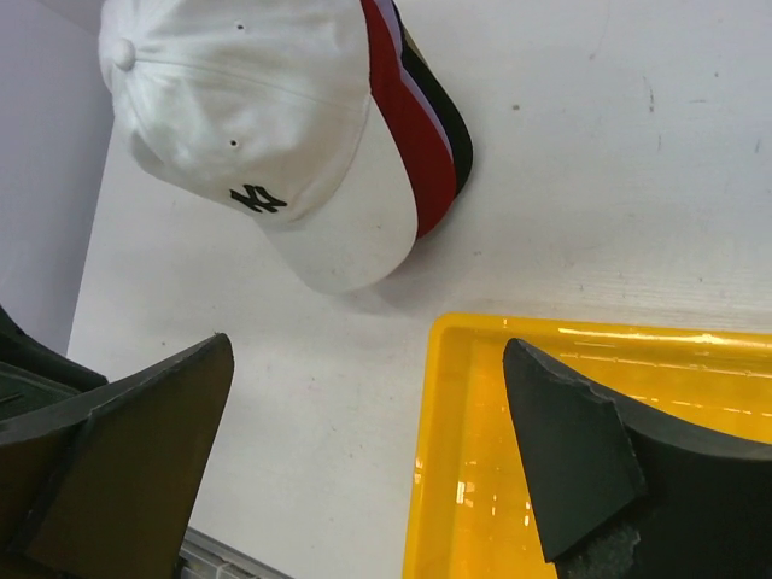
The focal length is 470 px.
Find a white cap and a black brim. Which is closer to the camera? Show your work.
White cap: pixel (243, 134), depth ≈ 28.1 cm
Black brim: pixel (457, 134), depth ≈ 40.5 cm
Comparison: 28.1 < 40.5
Closer to the camera: white cap
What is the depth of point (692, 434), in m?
0.076
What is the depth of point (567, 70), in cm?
41.6
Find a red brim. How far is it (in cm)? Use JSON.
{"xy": [409, 134], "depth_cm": 36.3}
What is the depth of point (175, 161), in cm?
29.1
